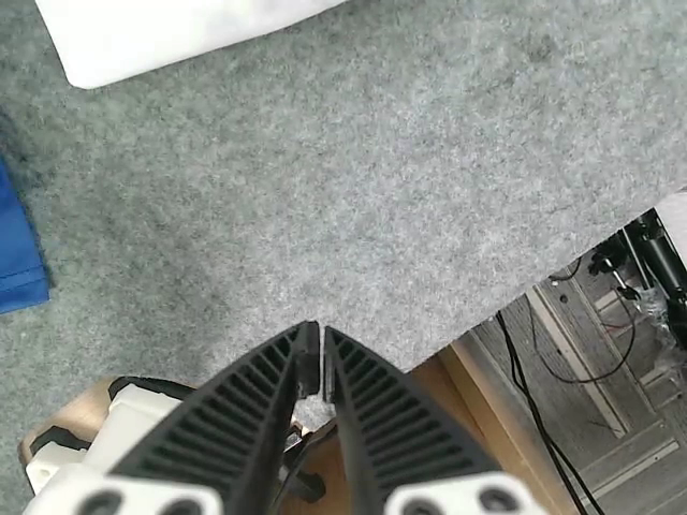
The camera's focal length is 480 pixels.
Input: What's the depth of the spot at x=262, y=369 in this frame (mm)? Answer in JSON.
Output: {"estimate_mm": 114}
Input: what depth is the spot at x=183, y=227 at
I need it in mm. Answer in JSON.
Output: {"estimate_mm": 233}
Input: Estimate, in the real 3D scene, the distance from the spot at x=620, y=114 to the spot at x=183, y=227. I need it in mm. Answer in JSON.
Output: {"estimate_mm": 222}
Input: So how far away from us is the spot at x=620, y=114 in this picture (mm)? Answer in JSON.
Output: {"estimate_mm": 240}
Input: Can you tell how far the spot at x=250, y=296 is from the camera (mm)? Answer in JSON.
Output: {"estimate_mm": 247}
